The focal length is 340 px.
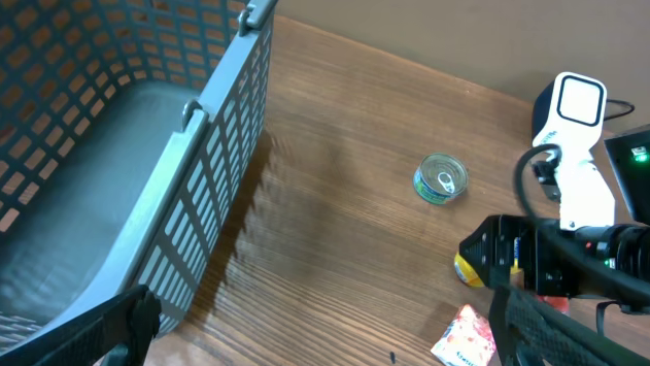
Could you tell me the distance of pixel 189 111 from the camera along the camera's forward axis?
196 millimetres

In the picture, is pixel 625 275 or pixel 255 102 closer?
pixel 625 275

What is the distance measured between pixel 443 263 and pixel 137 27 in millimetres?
536

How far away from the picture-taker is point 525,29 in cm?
57.2

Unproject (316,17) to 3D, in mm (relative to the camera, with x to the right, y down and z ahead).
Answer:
(-17, -345, 694)

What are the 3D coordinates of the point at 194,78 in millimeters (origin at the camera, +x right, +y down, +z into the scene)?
(-202, -160, 513)

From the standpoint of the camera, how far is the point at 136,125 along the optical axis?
0.491m

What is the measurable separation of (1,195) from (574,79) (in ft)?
2.733

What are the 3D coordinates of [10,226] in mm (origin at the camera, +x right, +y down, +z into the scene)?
(-365, 50, 383)

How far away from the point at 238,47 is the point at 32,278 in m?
0.363

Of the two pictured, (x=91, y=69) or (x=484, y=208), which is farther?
(x=484, y=208)

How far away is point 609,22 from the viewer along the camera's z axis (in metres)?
0.523

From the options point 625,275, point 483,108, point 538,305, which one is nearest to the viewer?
point 538,305

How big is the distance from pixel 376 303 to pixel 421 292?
0.065 metres

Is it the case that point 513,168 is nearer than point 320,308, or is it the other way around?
point 320,308

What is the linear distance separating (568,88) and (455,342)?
1.536 feet

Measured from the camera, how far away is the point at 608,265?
0.235m

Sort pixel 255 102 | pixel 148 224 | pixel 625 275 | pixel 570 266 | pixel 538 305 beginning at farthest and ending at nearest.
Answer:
pixel 255 102
pixel 570 266
pixel 625 275
pixel 148 224
pixel 538 305

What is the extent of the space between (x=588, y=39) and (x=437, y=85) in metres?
0.246

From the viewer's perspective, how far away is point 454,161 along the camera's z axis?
1.705ft

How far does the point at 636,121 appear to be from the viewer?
0.627 meters

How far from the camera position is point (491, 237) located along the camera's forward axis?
297mm

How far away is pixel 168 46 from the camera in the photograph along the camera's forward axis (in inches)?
18.69
